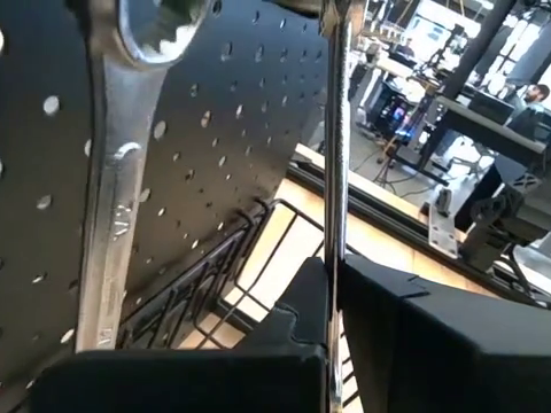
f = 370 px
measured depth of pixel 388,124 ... 356.0 centimetres.
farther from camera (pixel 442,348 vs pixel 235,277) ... Pixel 235,277.
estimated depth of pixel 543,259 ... 288.8 centimetres.
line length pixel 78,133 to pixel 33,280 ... 4.7 centimetres.
